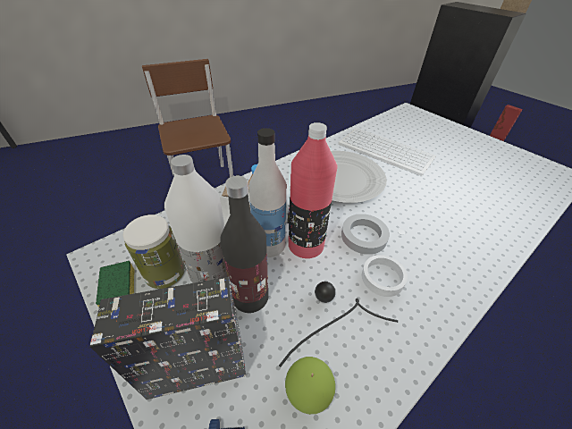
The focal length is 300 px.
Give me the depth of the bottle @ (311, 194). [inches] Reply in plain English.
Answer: The bottle @ (311, 194) lies at roughly 22.1 inches from the camera.
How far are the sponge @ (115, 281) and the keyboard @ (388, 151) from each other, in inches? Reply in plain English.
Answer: From the sponge @ (115, 281) to the keyboard @ (388, 151) it is 34.3 inches.
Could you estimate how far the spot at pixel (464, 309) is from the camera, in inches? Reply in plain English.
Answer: The camera is separated from the spot at pixel (464, 309) by 24.1 inches.
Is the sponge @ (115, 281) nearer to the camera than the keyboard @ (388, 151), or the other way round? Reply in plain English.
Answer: Out of the keyboard @ (388, 151) and the sponge @ (115, 281), closest to the camera is the sponge.
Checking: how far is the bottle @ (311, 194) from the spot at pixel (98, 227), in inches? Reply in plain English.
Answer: As the crow flies, the bottle @ (311, 194) to the spot at pixel (98, 227) is 78.1 inches.
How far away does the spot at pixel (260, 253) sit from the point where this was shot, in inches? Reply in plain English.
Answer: In this image, the depth of the spot at pixel (260, 253) is roughly 19.2 inches.
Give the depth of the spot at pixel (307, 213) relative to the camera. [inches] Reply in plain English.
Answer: From the viewpoint of this photo, the spot at pixel (307, 213) is 23.5 inches away.
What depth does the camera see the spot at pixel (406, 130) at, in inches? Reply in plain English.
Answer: The distance between the camera and the spot at pixel (406, 130) comes out to 45.3 inches.
